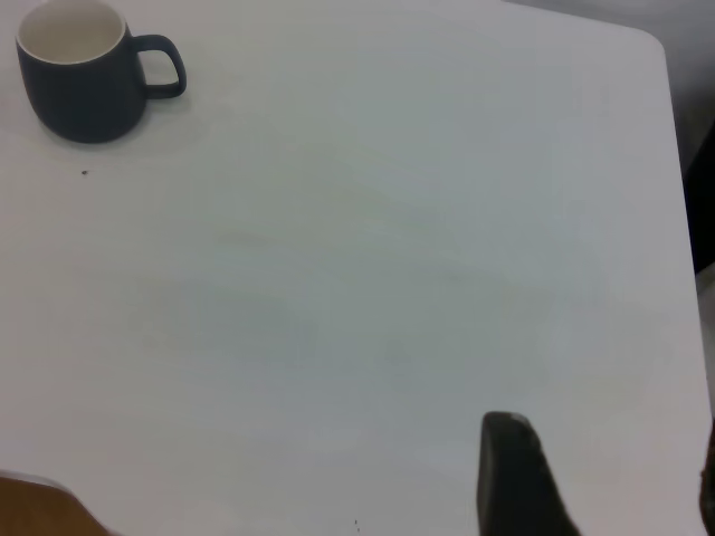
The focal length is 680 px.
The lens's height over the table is 454 mm.
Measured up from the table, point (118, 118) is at 22 mm.
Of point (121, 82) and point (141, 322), point (121, 82) is higher.
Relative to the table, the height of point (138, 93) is 30 mm.
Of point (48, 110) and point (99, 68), point (99, 68) is higher.
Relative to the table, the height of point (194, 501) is 0 mm.
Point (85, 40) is 73 mm above the table.
